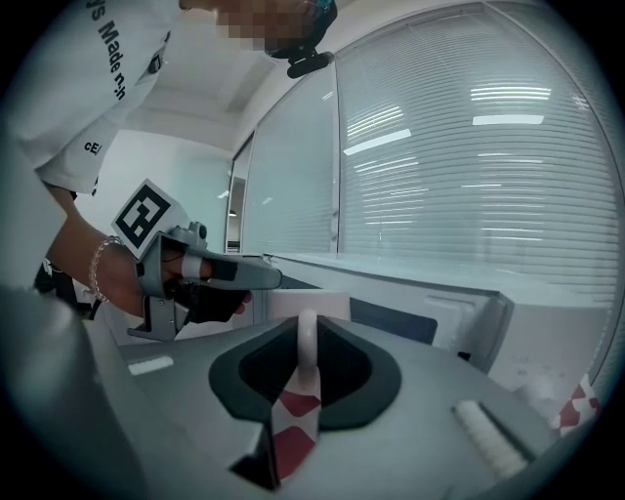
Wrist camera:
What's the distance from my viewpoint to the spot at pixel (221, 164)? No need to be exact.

~2.2 m

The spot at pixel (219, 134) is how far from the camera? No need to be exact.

~2.1 m

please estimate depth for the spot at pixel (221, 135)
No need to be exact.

~2.2 m

